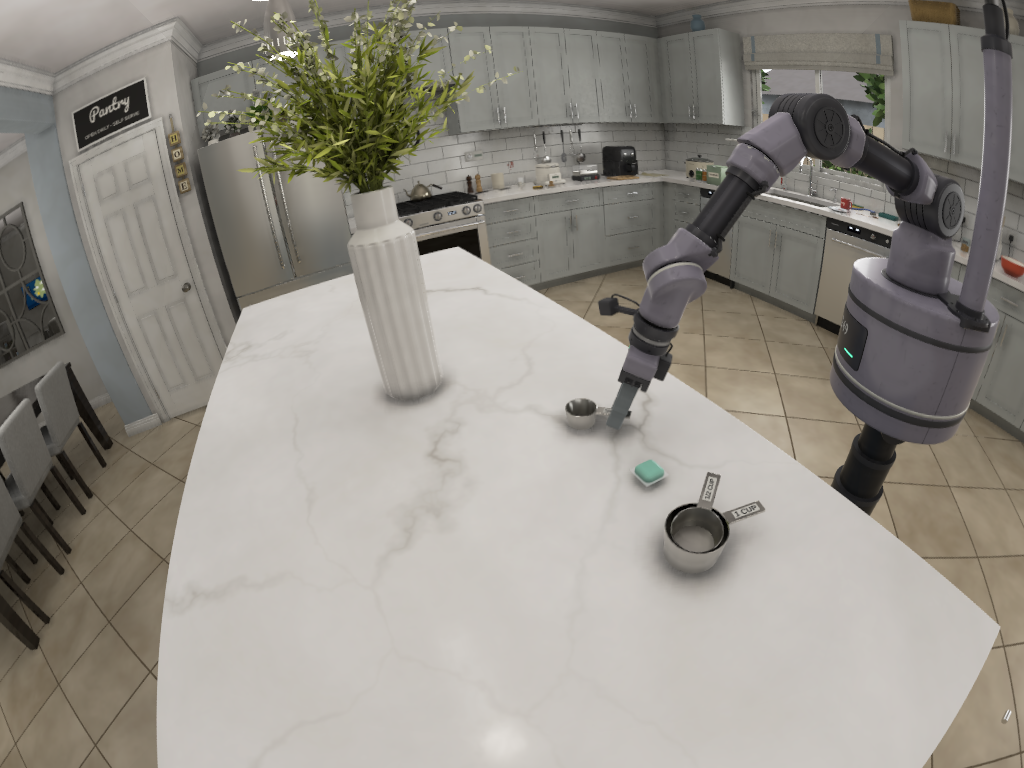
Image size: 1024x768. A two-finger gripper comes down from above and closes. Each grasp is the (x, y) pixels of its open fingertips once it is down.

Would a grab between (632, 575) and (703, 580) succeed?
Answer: No

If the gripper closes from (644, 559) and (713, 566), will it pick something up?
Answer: No

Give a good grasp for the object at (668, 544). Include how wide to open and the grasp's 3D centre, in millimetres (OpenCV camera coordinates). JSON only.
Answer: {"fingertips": [[655, 554], [720, 570]], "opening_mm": 86, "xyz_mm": [215, 219, 490]}

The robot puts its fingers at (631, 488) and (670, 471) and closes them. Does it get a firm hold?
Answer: Yes

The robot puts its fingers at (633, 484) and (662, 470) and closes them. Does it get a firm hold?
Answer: Yes

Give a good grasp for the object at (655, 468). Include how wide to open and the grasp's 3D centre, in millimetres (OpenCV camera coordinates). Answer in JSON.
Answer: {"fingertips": [[629, 472], [663, 485]], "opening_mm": 58, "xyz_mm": [202, 142, 641]}

